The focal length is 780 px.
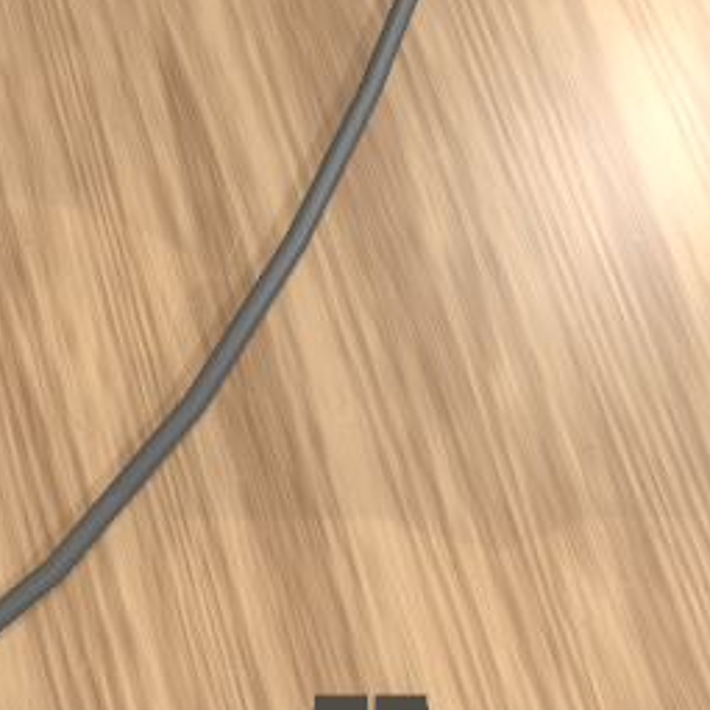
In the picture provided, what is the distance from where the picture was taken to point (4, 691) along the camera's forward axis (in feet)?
0.51

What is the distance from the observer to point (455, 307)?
18.1 cm

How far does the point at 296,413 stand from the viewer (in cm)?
17.4

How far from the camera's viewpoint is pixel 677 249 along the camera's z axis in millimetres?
185

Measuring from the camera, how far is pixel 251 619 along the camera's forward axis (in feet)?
0.52
